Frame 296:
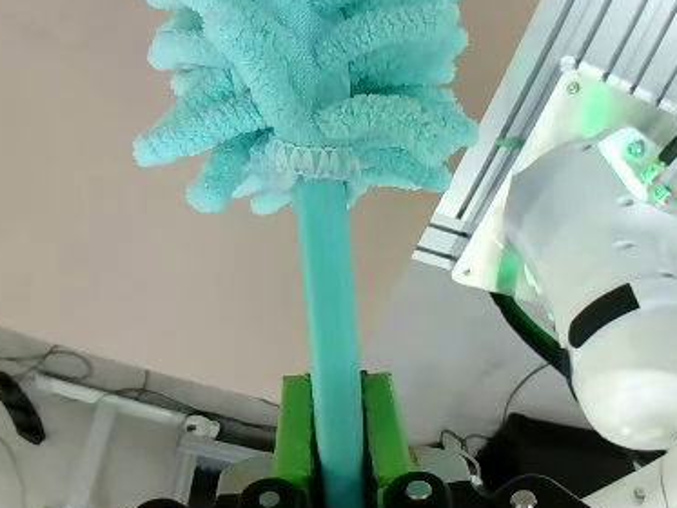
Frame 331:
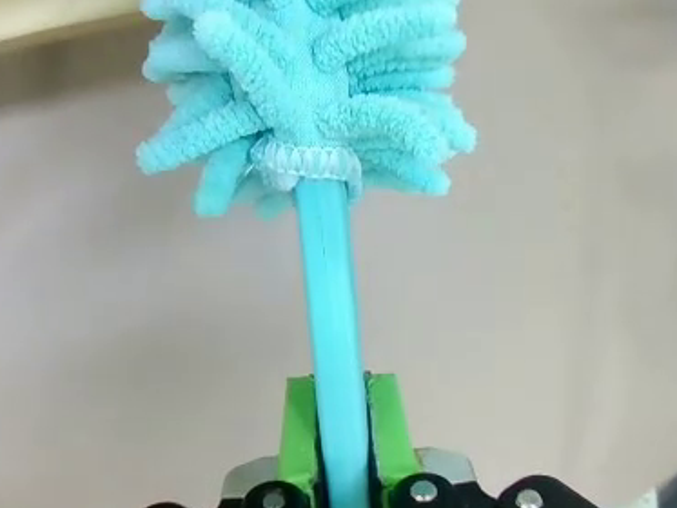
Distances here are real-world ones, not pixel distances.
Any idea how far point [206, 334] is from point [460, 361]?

179 mm

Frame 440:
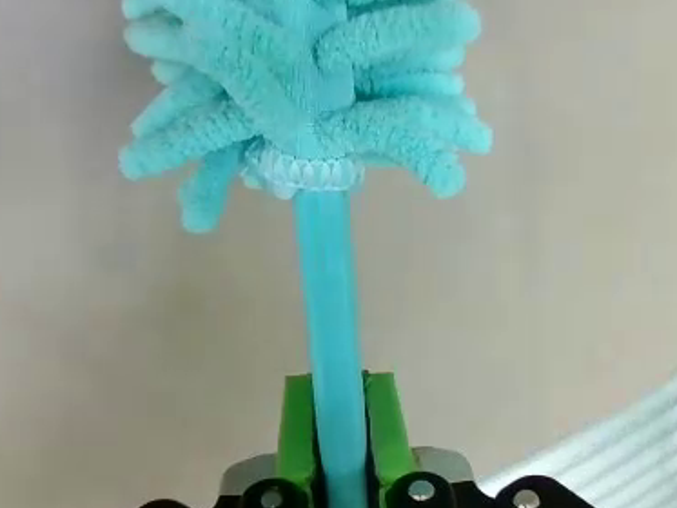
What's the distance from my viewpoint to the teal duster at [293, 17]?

95 mm

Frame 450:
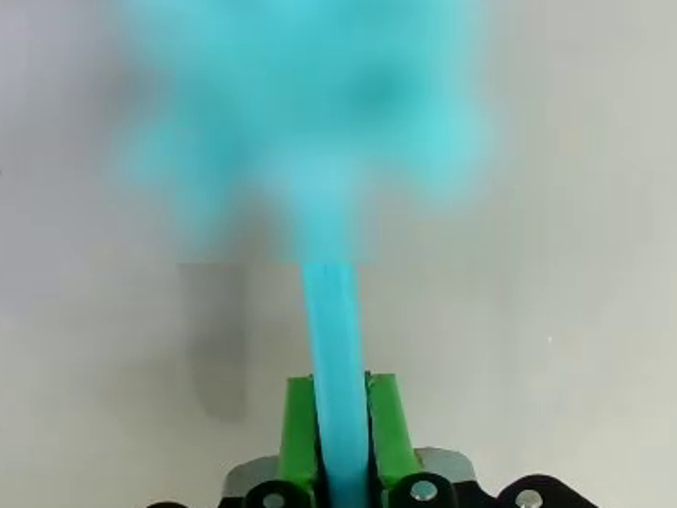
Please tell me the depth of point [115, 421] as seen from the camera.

210 mm

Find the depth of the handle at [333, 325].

117 mm

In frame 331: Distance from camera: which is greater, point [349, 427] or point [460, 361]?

point [460, 361]

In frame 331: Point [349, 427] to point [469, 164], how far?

366 mm

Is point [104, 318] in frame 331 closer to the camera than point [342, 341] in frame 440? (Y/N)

N

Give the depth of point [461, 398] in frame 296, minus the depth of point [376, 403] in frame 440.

1729 mm

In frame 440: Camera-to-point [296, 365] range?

284 mm

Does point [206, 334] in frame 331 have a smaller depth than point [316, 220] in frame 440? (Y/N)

N

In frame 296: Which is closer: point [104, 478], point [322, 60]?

point [322, 60]

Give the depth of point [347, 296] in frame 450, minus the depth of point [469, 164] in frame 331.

-343 mm

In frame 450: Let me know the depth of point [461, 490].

108 mm

